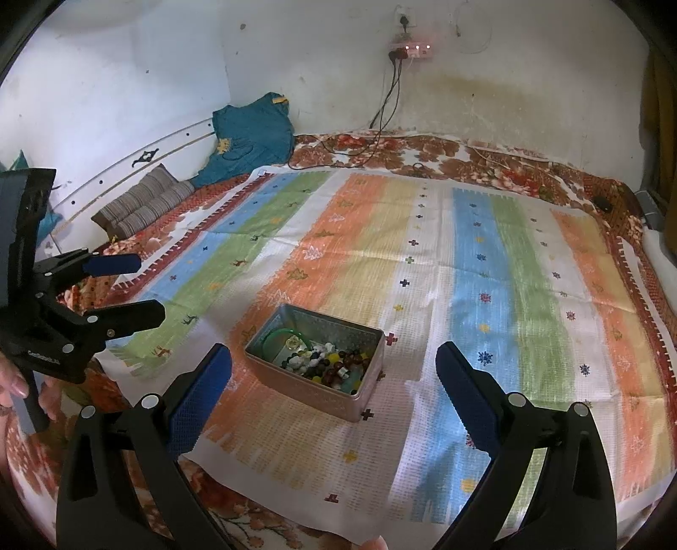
<question>Tell me if the point at [268, 64] is beyond 90 inches from the camera. Write 1 for yes and 0 for no.</question>
<answer>0</answer>
<question>What's the distance to the point at [333, 282] from the camera position? Roughly is fine.</question>
<answer>18 inches.</answer>
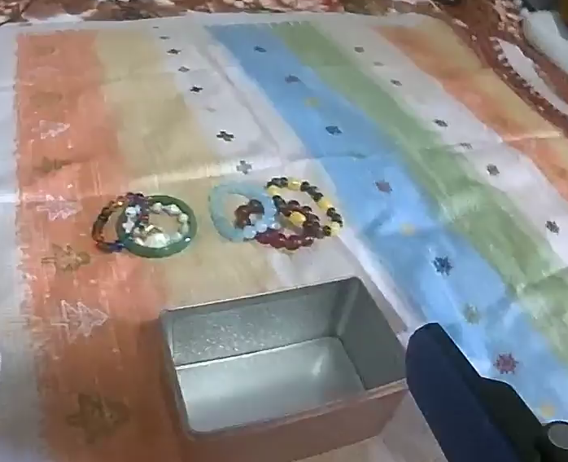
<question>Tell me if the point at [146, 429] is beyond 5.5 inches from the camera. Write 1 for yes and 0 for no.</question>
<answer>1</answer>
<question>What's the distance to the point at [290, 443] from the camera position? Roughly is fine.</question>
<answer>11 inches.</answer>
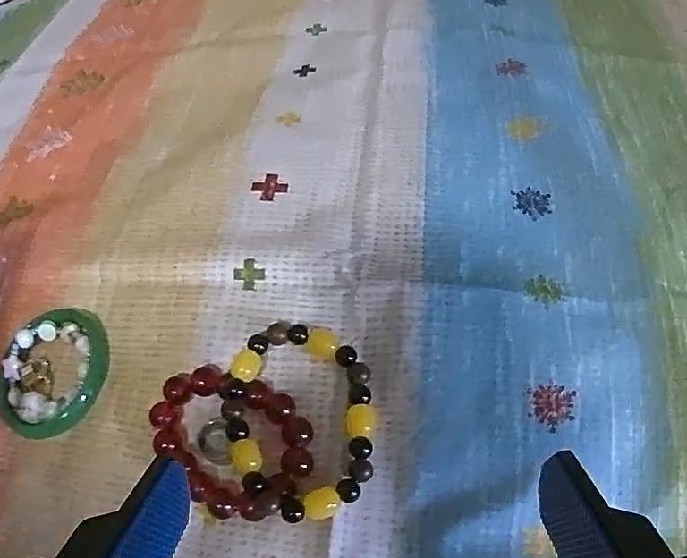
<question>Tell me if the point at [504, 107] is beyond 20 inches from the camera. Write 1 for yes and 0 for no.</question>
<answer>0</answer>
<question>What's the distance to the point at [102, 417] from the camera position? Roughly is fine.</question>
<answer>9 inches.</answer>
